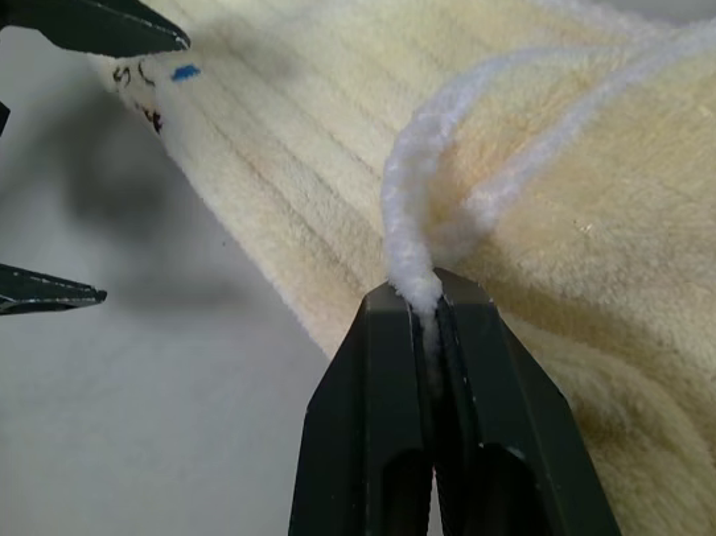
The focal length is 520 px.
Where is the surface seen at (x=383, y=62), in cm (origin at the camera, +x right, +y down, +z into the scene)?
(0.7, -5.6, 14.2)

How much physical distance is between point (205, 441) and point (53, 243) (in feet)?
0.372

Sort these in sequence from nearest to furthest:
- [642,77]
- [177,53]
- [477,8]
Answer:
[642,77] → [477,8] → [177,53]

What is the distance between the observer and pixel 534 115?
0.347ft

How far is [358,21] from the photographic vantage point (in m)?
0.157

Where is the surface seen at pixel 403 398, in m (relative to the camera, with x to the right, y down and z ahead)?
(0.006, 0.016, 0.063)

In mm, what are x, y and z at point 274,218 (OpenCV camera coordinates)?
(-22, -13, 137)

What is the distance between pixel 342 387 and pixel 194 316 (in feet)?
0.317

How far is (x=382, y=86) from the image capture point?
137mm

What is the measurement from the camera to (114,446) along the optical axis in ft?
0.486

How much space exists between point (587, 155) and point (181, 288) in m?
0.118

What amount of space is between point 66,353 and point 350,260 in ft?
0.374

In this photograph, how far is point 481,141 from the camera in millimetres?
109

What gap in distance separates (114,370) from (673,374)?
0.148m

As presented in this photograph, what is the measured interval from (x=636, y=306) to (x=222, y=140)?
0.125 m

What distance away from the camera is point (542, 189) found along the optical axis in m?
0.099

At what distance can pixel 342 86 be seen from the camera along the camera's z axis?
0.145 m

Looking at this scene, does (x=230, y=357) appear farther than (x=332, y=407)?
Yes

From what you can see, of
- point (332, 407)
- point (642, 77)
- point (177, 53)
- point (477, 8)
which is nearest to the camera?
point (332, 407)

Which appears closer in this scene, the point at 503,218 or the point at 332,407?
the point at 332,407

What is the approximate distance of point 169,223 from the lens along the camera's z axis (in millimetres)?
172

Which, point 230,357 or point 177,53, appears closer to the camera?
point 230,357

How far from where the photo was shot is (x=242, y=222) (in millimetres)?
147
